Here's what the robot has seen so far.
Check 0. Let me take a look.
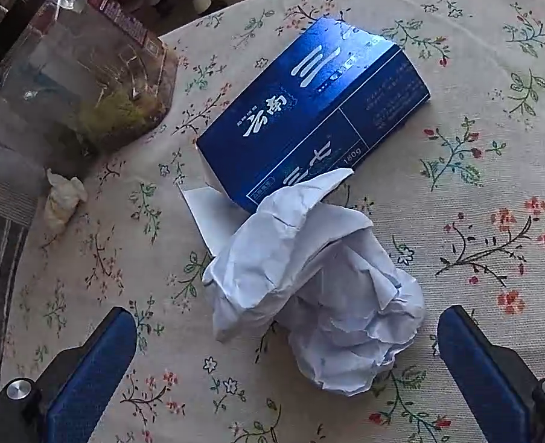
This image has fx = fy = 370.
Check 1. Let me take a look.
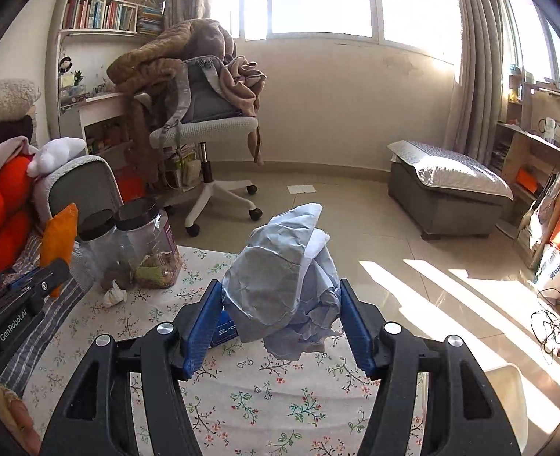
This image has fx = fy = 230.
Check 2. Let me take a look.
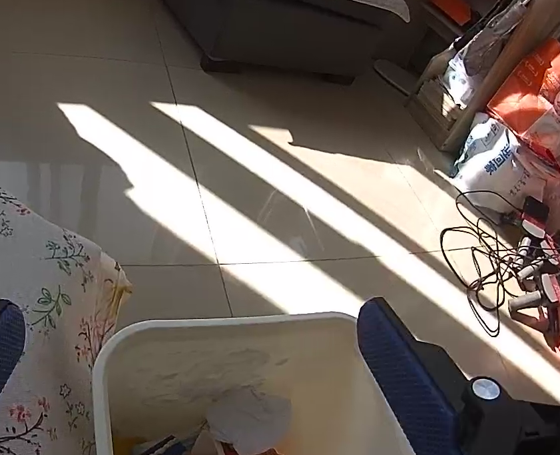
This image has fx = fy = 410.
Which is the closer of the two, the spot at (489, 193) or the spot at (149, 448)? The spot at (149, 448) is nearer the lens.
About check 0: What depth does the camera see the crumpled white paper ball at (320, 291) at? Approximately 14.2 cm.
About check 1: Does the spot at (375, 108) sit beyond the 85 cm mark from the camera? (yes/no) yes
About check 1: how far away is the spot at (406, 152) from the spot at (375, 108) Estimated: 50.2 cm.
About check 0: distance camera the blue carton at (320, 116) The blue carton at (320, 116) sits about 15.6 cm away.
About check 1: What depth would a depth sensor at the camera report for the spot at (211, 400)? Depth: 22.4 cm.
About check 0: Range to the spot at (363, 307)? 13.4 cm or so.
